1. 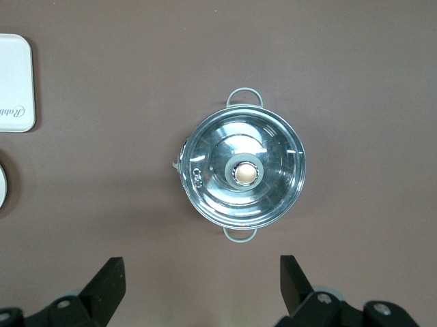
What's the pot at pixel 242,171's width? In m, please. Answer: roughly 0.246m
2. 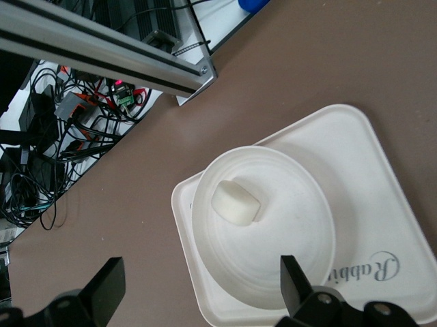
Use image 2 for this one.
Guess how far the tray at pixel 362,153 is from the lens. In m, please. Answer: roughly 0.271m
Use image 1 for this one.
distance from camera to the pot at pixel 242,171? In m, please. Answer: roughly 0.463m
